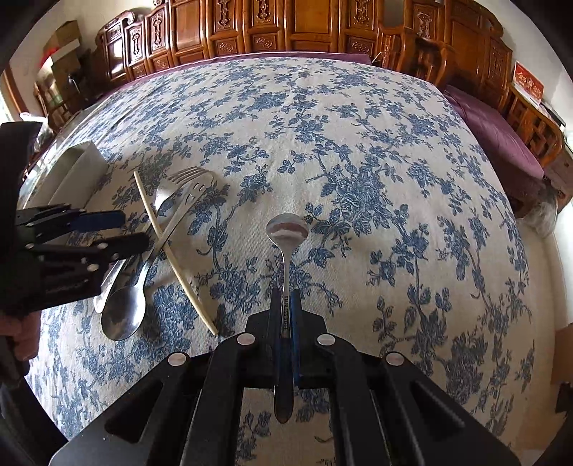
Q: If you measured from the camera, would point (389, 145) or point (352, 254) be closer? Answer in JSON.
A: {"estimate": "point (352, 254)"}
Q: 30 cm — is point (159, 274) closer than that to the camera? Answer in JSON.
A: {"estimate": true}
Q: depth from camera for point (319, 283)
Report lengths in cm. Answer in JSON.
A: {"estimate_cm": 14.7}
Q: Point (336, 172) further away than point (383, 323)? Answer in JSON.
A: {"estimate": true}
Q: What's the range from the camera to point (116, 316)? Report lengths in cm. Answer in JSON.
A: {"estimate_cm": 13.2}
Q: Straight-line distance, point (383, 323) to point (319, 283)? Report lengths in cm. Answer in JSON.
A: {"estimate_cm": 5.3}
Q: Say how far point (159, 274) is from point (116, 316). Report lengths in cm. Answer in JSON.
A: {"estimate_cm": 5.5}
